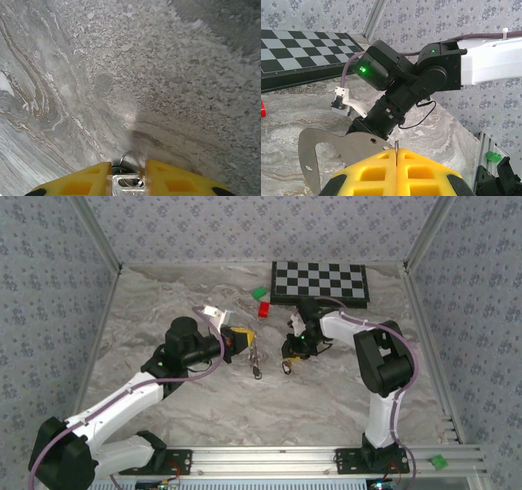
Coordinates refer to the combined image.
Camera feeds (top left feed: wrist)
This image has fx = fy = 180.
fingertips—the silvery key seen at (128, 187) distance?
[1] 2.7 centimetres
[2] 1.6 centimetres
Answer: [2]
